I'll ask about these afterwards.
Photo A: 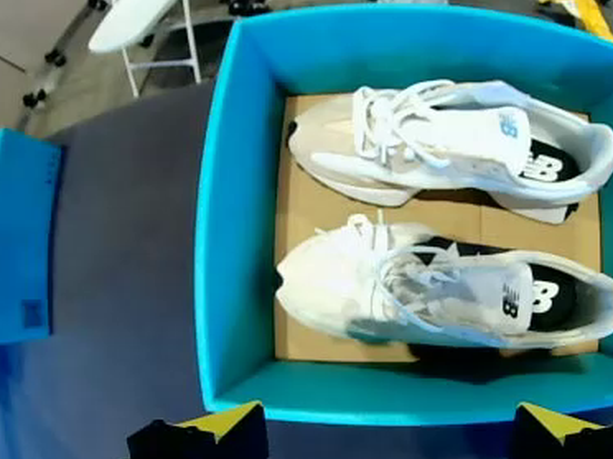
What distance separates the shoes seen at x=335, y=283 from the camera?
Maybe 26.6 cm.
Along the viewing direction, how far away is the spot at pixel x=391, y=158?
It's 26.5 cm away.
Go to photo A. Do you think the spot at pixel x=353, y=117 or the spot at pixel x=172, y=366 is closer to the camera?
I'd say the spot at pixel x=353, y=117.
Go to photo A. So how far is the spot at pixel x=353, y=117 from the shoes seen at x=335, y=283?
13.5 cm
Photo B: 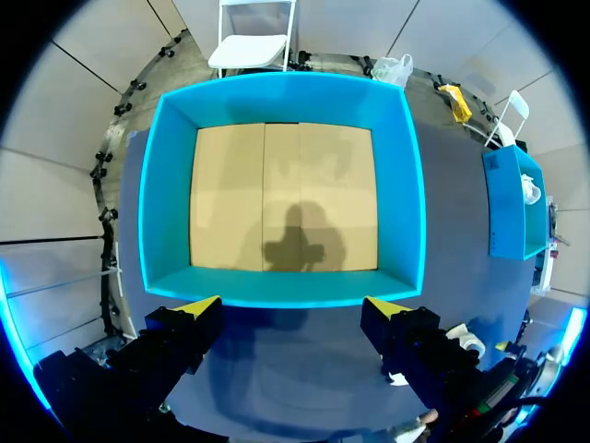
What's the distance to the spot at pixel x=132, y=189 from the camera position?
It's 34.3 cm away.
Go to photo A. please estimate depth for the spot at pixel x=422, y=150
Around 23.4 cm.
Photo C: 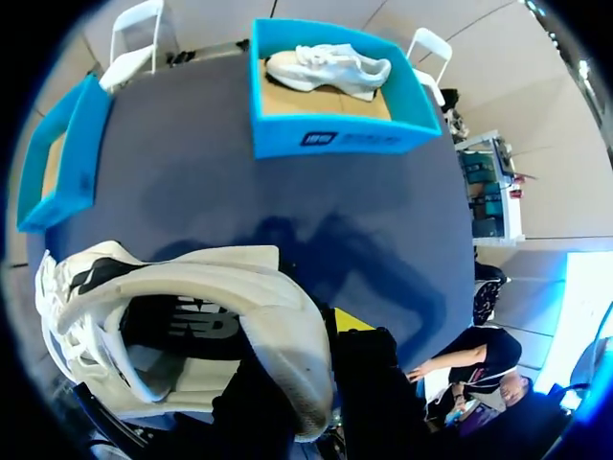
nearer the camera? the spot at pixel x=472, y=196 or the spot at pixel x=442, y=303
That's the spot at pixel x=442, y=303.
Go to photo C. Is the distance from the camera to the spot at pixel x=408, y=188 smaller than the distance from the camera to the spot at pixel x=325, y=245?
no
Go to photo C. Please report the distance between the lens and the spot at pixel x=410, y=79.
Close to 34.8 cm.
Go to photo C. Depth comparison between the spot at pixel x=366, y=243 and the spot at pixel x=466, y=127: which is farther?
The spot at pixel x=466, y=127 is the more distant one.
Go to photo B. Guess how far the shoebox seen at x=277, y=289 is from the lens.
Approximately 24.6 cm.
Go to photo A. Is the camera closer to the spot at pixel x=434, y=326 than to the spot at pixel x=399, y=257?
yes
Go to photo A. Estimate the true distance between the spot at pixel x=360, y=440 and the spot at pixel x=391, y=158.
approx 28.1 cm
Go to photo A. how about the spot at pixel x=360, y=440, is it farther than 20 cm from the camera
yes
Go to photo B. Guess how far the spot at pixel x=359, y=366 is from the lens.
Maybe 34.4 cm.
